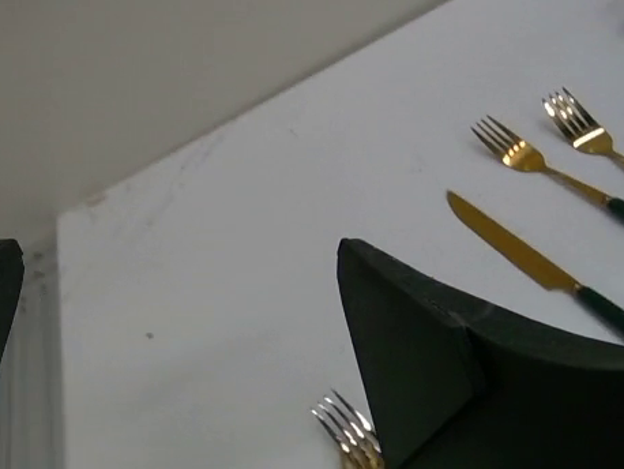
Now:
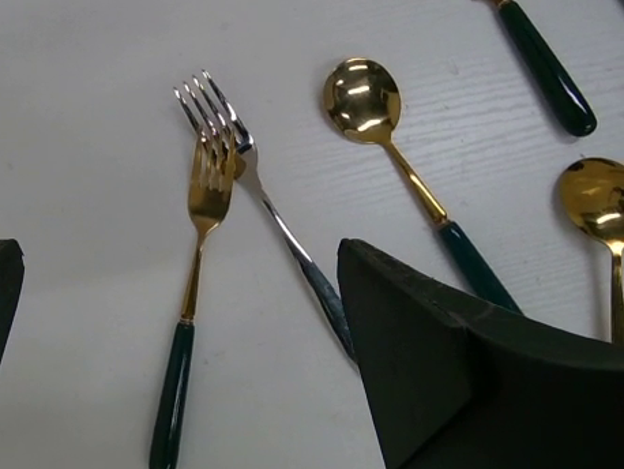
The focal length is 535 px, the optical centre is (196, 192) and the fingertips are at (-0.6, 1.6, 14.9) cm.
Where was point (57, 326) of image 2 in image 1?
out of view
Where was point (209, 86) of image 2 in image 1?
[339, 402]
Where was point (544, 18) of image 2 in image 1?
out of view
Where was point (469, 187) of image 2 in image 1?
out of view
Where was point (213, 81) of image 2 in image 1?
[341, 396]
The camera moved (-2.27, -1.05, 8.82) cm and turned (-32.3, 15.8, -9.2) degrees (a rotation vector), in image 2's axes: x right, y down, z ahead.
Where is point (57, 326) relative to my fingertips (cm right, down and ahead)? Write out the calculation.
In image 1: out of view, so can't triangulate
Estimated depth: about 30.5 cm
Right of the camera = (x - centre x) * depth / focal length = (57 - 196) * 30.5 / 535 = -7.9 cm
Down from the camera = (y - centre y) * depth / focal length = (326 - 192) * 30.5 / 535 = 7.6 cm
From the fingertips = (right, down, depth) - fingertips = (-7.9, 7.6, 30.5) - (-0.6, 1.6, 14.9) = (-7.3, 6.0, 15.6) cm
If I closed now, would that point be between the fingertips? no
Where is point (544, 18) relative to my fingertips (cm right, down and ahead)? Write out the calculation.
In image 1: out of view, so can't triangulate
Estimated depth: about 29.0 cm
Right of the camera: about 19.1 cm
Down from the camera: about -9.6 cm
From the fingertips = (right, down, depth) - fingertips = (19.1, -9.6, 29.0) - (-0.6, 1.6, 14.9) = (19.7, -11.2, 14.1) cm
If I closed now, would that point be between the fingertips? no
